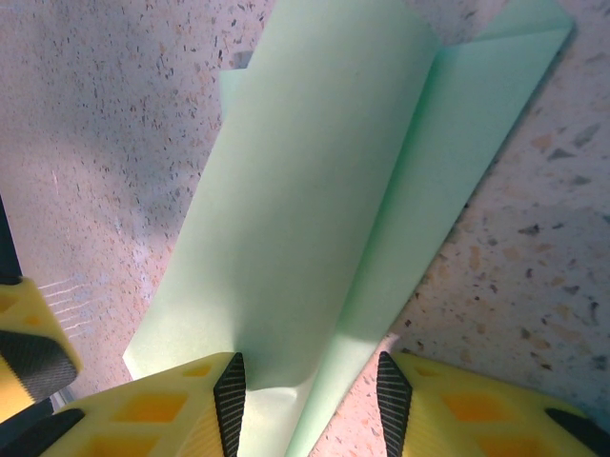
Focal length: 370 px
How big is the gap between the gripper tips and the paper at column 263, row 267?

29 mm

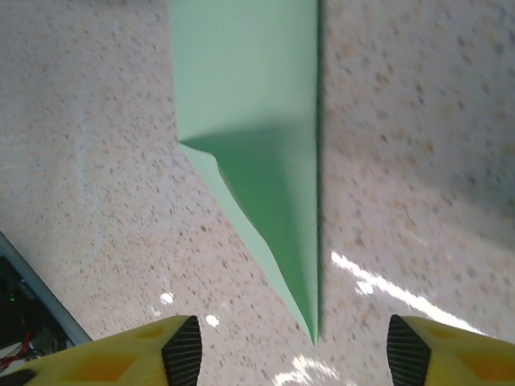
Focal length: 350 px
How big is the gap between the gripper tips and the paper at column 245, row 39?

129 mm

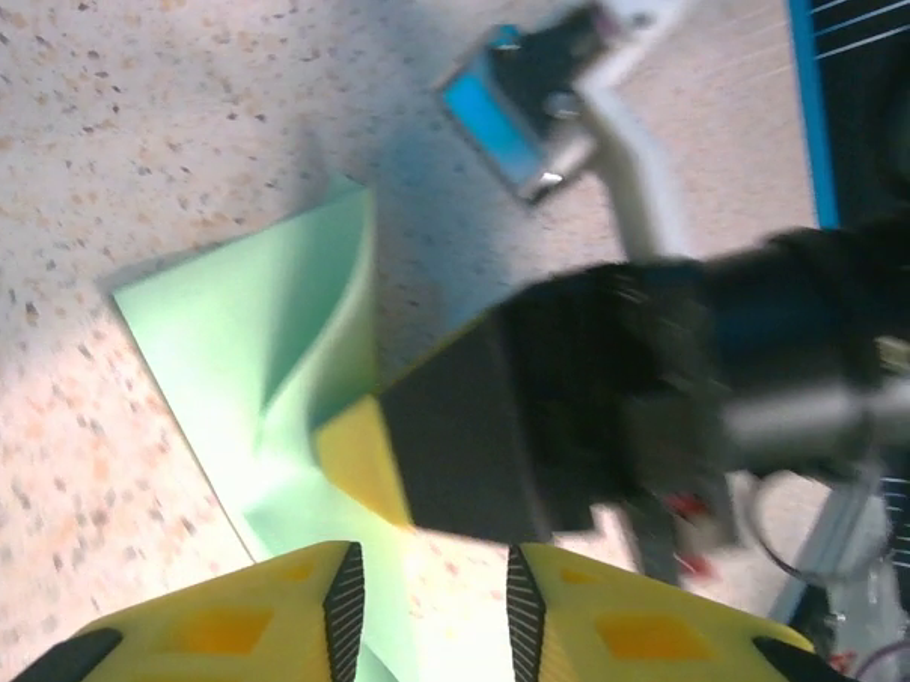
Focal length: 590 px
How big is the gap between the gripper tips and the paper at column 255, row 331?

94 mm

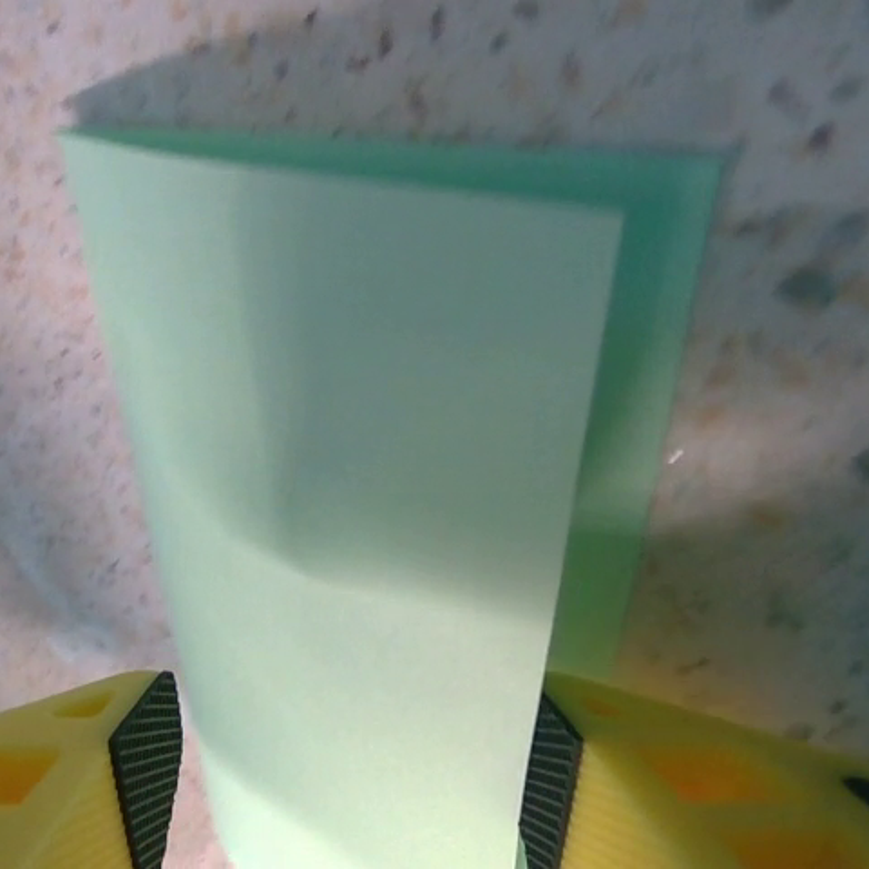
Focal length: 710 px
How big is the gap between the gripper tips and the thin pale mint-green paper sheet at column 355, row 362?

45 mm

